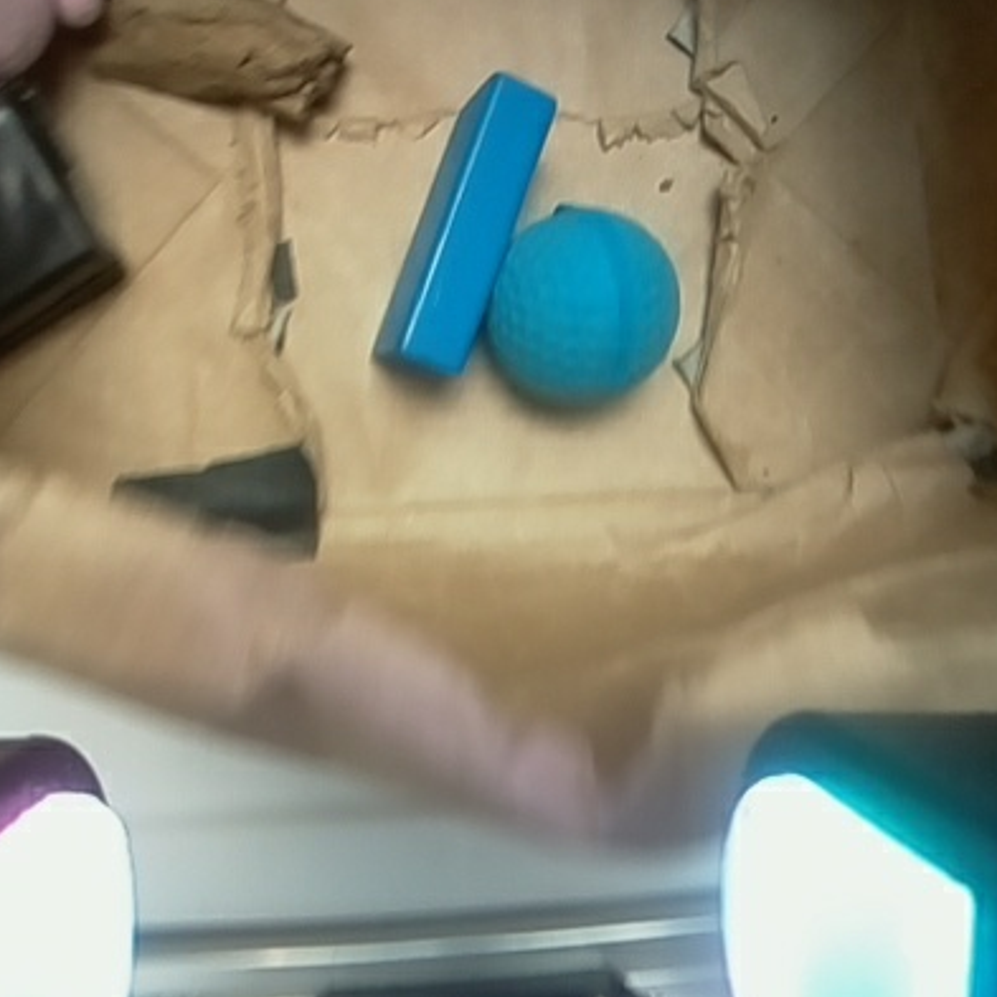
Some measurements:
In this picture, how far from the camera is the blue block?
About 0.168 metres from the camera.
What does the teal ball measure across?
roughly 0.038 metres
